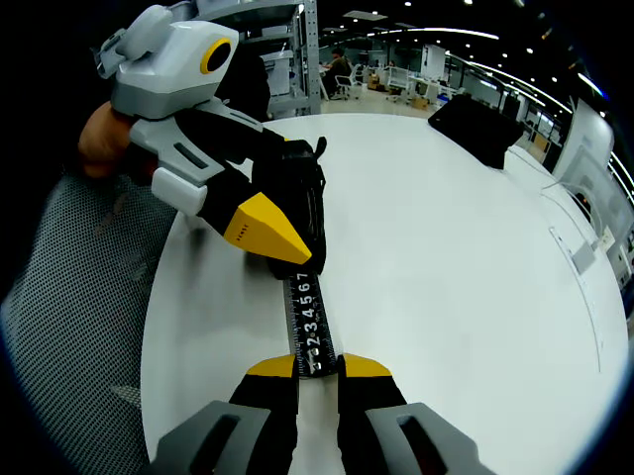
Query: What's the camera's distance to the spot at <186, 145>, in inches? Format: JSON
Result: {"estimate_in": 3.9}
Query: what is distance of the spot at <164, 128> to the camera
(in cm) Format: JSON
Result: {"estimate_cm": 9.4}
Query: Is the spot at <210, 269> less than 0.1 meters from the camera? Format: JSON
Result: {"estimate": false}
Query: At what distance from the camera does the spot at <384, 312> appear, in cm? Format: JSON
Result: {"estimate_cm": 14.6}
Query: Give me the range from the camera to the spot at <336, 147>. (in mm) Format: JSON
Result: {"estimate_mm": 313}
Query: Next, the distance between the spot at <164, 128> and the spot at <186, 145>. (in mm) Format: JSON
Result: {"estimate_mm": 27}
